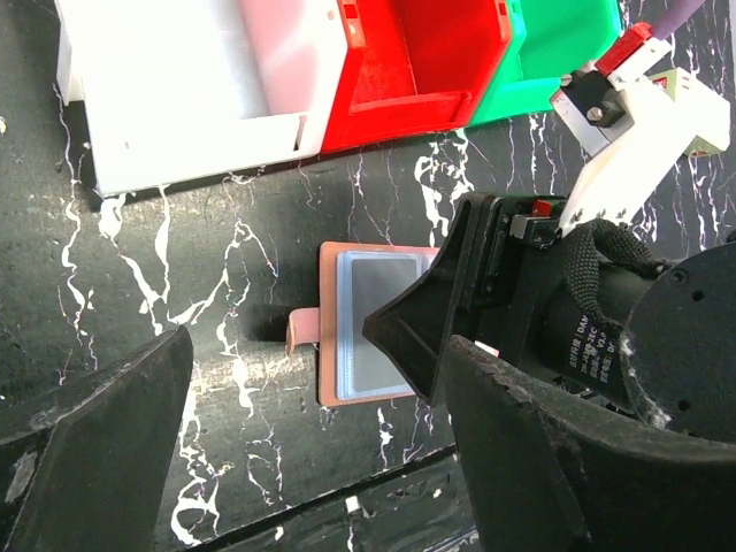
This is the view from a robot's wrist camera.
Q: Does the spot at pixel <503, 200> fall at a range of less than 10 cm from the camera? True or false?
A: False.
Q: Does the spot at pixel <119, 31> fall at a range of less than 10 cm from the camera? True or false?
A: False.
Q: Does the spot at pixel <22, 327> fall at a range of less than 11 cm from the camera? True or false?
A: False.
